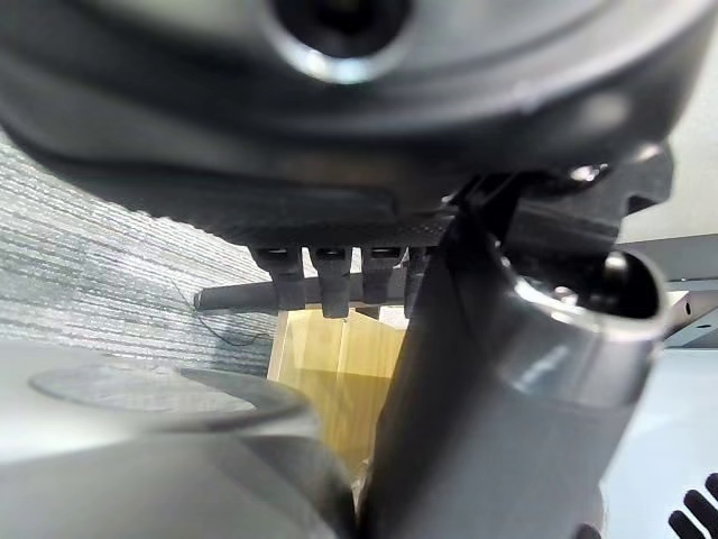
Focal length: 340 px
Now find how far the spot at (296,519) is from the spot at (461,430). (in centimetres)
5.9 centimetres.
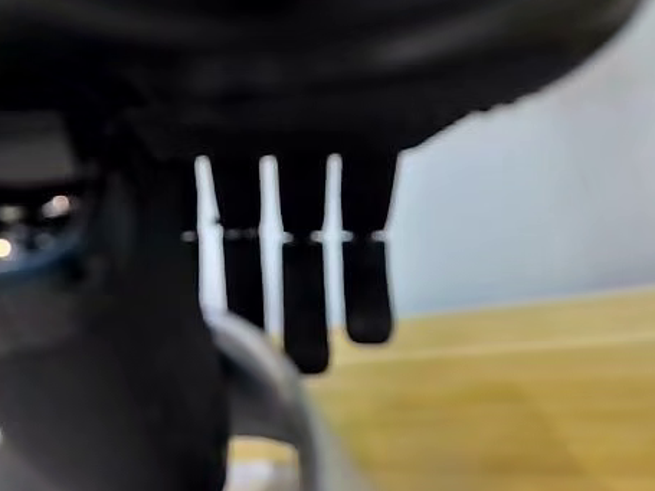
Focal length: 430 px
Now find how far the spot at (177,120) is from the spot at (58,336). (in centimetres)
3.1 centimetres.
